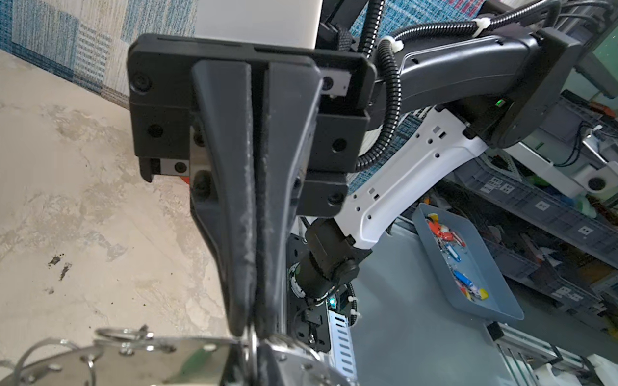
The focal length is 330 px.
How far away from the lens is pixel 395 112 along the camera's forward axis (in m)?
0.254

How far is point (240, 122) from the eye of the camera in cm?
10.0

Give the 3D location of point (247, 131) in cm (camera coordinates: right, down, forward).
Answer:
(-2.0, -1.8, 9.9)

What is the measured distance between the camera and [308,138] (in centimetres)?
11.1

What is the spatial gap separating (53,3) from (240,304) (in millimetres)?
775

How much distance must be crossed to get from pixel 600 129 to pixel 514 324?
0.426m

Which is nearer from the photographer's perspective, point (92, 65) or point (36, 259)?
point (36, 259)

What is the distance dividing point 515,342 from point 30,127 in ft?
3.326

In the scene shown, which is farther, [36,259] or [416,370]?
[416,370]

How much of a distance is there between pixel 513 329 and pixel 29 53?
4.030ft

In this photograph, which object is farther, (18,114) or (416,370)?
(416,370)

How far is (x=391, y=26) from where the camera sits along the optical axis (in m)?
0.640

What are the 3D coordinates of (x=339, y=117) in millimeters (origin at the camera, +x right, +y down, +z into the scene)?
(12, -33, 152)

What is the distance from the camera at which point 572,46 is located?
330 millimetres

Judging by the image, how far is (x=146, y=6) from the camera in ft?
1.874

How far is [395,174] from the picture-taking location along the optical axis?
450mm

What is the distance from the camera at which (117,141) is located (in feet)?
1.809
